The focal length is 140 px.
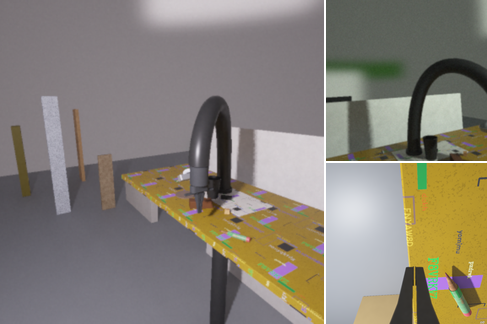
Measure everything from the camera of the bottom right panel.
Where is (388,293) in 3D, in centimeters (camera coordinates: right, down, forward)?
(-18.8, 53.0, 151.9)

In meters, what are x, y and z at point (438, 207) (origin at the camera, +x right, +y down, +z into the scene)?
(0.037, -0.042, 0.165)

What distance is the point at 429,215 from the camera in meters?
0.170

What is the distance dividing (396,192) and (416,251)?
880 mm

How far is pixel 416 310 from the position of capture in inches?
10.37

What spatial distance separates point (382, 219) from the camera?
109.8cm

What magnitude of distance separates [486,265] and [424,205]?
13.4 centimetres

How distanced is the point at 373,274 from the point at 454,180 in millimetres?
1343

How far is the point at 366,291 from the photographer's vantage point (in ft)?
4.938

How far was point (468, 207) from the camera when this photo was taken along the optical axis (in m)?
0.164

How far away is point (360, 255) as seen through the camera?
1.274m

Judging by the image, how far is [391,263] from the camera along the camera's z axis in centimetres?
131.4

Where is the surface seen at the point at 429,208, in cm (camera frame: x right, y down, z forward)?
(2.8, -4.1, 16.6)

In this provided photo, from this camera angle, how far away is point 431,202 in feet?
0.532

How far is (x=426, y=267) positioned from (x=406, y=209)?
9.3 cm

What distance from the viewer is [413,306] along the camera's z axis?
26.0cm

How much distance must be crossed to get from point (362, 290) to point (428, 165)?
154.2 centimetres
